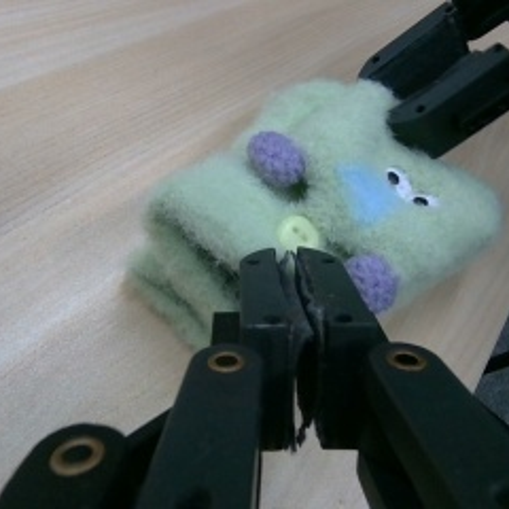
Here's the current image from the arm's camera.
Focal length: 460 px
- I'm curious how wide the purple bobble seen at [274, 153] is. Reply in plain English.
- In reality, the purple bobble seen at [274, 153] is 1.7 centimeters wide.
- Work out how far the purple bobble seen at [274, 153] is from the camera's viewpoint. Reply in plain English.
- The z-distance from the camera to the purple bobble seen at [274, 153] is 12.1 centimeters.
